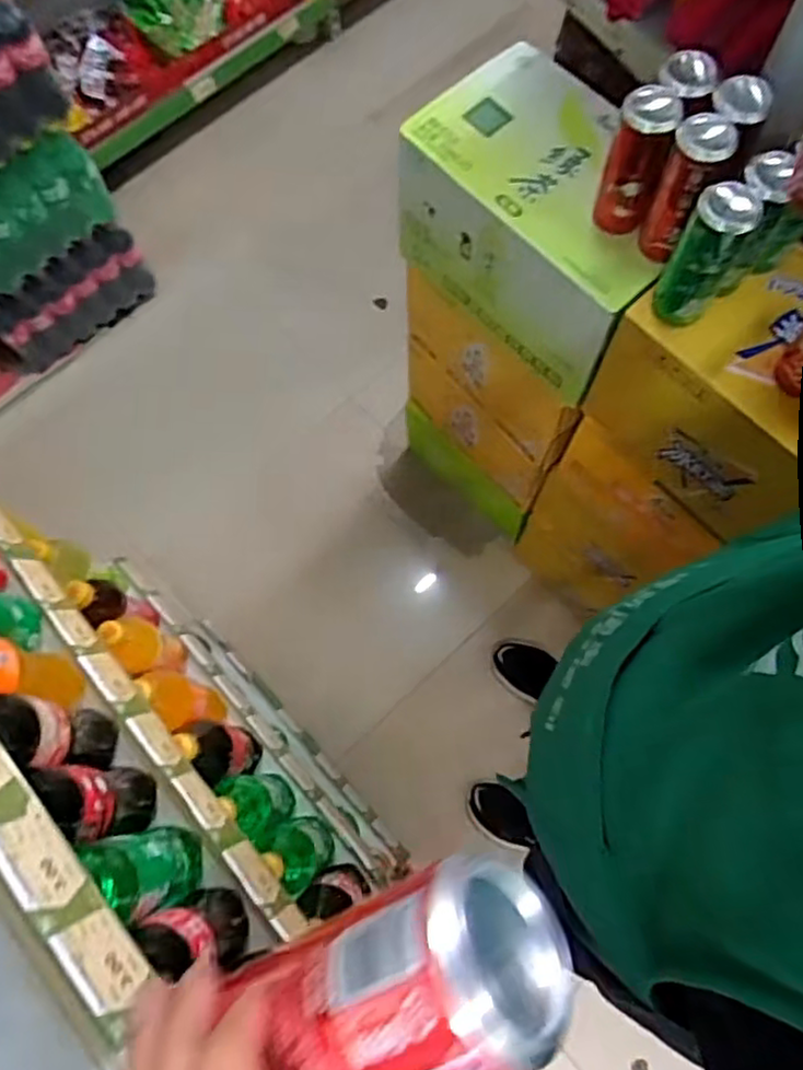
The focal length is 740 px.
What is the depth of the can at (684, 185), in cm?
74.3
